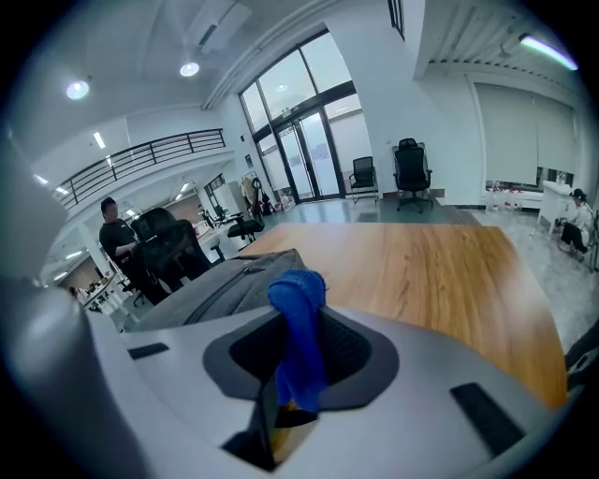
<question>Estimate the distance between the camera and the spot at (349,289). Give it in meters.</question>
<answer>0.30</answer>
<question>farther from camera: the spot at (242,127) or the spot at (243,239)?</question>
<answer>spot at (242,127)</answer>
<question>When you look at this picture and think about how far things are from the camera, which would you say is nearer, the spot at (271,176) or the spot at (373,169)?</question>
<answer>spot at (373,169)</answer>
